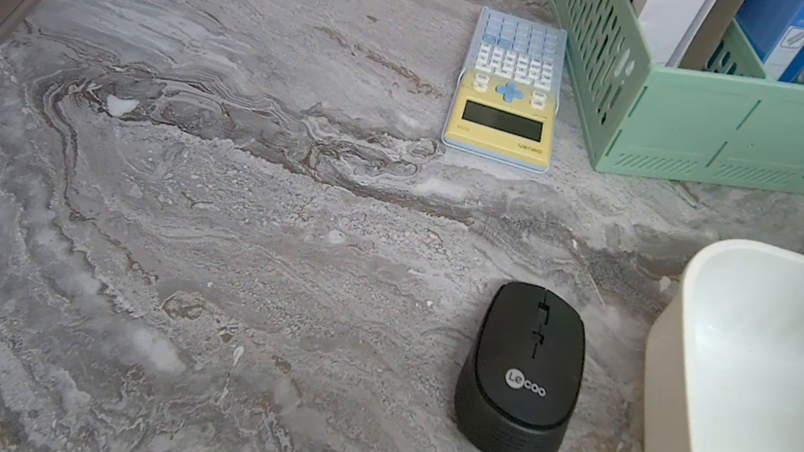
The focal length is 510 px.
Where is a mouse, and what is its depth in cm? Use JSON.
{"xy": [517, 389], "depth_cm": 24.5}
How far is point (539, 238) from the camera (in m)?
0.336
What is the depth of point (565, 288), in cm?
31.7
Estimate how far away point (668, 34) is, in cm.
34.6
